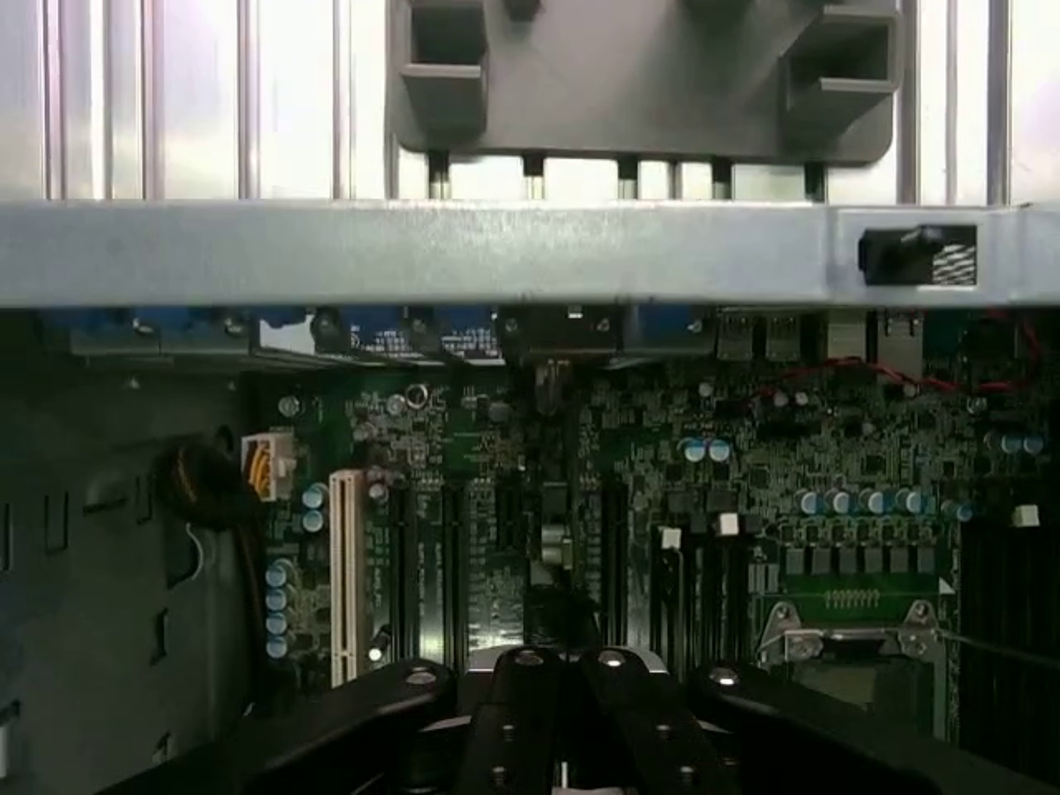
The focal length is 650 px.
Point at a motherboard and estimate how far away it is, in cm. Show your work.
Pixel: (759, 504)
Edge pixels: (269, 556), (1034, 522)
Apparent span = √((1034 − 269)² + (556 − 522)²) = 766 px
Physical span ≈ 28.8 cm
Depth = focal length × physical span ÷ apparent span = 650 × 28.8 ÷ 766 = 24.4 cm
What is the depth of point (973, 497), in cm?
25.6
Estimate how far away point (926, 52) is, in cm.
27.7
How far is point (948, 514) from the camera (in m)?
0.26
